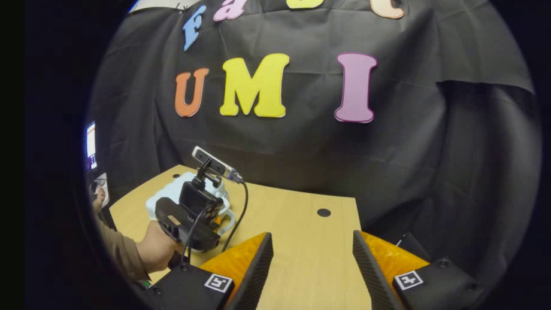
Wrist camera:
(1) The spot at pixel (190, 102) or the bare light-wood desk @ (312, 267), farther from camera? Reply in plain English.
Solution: Of the spot at pixel (190, 102) and the bare light-wood desk @ (312, 267), the camera is farther from the spot at pixel (190, 102).
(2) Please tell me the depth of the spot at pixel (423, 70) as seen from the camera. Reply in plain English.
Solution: Relative to the camera, the spot at pixel (423, 70) sits at a depth of 61.1 centimetres.
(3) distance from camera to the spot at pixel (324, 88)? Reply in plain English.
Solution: The camera sees the spot at pixel (324, 88) at a depth of 74.5 centimetres.
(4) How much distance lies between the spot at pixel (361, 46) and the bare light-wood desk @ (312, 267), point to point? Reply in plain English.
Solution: Between the spot at pixel (361, 46) and the bare light-wood desk @ (312, 267), the distance is 94.8 centimetres.
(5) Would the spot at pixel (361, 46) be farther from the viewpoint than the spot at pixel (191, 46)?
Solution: no
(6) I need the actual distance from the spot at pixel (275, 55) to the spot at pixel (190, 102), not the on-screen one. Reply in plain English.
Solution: The actual distance between the spot at pixel (275, 55) and the spot at pixel (190, 102) is close to 55.8 centimetres.
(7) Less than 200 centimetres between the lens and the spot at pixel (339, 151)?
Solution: yes
